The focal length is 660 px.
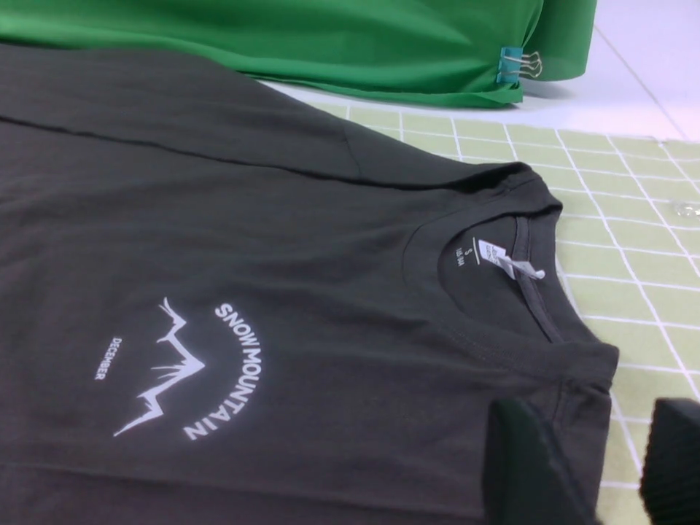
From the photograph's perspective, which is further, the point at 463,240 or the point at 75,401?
the point at 463,240

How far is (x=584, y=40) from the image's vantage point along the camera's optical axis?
677mm

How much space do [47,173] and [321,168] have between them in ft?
0.625

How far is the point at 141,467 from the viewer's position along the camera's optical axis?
270 mm

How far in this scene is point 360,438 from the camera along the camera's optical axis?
0.298 metres

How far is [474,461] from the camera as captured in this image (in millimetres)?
295

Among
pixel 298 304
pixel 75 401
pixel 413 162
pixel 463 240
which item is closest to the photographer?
pixel 75 401

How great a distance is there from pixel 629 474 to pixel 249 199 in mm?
289

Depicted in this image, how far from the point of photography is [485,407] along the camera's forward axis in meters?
0.321

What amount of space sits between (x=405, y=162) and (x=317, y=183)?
0.078 metres

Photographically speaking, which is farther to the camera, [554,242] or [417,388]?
[554,242]

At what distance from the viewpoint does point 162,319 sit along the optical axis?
34.5 centimetres

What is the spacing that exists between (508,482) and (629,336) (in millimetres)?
324

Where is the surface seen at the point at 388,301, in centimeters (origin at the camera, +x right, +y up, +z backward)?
(2.2, -2.3, -38.1)

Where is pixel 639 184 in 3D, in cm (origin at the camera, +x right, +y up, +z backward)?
(23.8, 6.4, -54.3)

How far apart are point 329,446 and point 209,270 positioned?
0.140 meters

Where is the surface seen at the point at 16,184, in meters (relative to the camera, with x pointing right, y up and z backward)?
(-0.217, 0.051, -0.436)

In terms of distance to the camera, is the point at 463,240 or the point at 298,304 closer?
the point at 298,304

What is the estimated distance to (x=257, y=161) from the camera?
0.501 metres

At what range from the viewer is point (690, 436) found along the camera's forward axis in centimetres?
9.5

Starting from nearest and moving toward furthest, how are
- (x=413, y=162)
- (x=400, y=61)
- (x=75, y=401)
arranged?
(x=75, y=401), (x=413, y=162), (x=400, y=61)

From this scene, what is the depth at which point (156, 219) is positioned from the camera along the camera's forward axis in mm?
423

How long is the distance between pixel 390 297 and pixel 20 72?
0.412 metres
